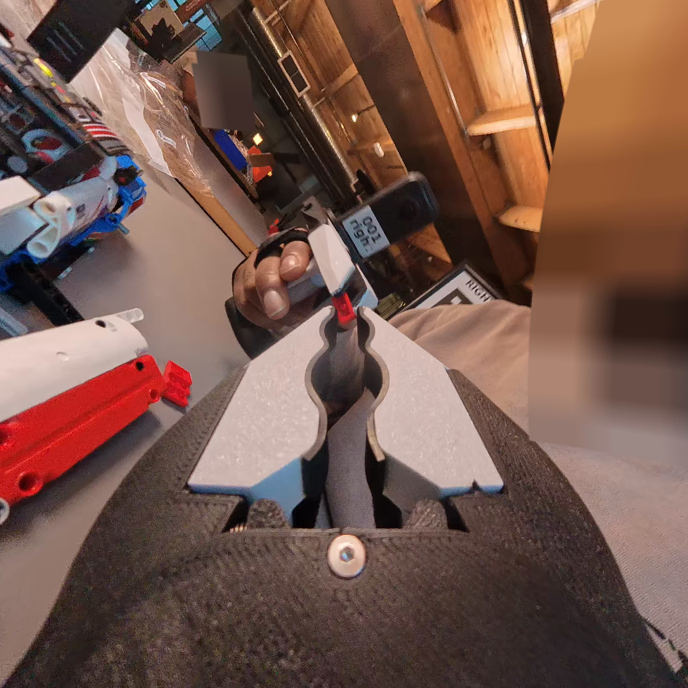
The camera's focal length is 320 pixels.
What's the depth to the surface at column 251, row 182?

2936 millimetres

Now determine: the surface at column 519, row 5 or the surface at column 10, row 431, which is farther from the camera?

The surface at column 519, row 5

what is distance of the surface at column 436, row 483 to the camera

65 millimetres

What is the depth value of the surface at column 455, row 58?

3398 millimetres

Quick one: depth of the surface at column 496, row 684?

39 millimetres

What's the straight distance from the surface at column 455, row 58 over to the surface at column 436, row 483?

4738 millimetres

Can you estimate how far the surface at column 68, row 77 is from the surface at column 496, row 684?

329 millimetres

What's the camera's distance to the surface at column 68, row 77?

202 millimetres

